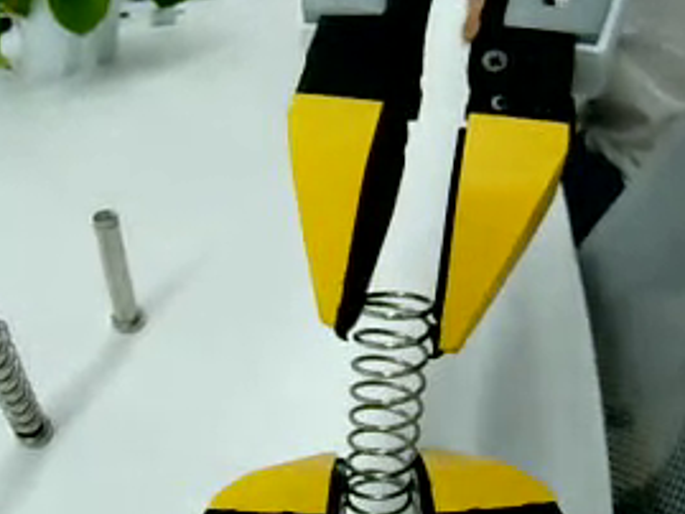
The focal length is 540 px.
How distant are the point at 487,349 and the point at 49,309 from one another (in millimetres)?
217

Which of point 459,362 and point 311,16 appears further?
point 459,362

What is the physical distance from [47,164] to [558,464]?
402mm

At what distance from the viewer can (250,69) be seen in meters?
0.61

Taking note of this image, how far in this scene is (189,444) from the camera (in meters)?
0.19

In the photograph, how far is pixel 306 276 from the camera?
28.6cm

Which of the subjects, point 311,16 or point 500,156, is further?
point 311,16

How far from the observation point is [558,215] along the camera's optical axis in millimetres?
352

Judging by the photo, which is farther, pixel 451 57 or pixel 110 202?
pixel 451 57

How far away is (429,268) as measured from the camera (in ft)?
0.97

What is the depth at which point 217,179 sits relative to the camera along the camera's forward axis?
37.1cm

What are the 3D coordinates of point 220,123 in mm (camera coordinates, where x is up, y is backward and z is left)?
(116, -459, 109)

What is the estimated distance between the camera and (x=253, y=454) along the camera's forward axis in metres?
0.19

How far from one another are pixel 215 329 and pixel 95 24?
1.472ft

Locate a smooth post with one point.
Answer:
(118,276)

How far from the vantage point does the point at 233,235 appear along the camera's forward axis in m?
0.31

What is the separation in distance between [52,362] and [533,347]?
0.735 feet

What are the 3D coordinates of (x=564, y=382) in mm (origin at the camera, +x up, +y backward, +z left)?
(-59, -225, -99)
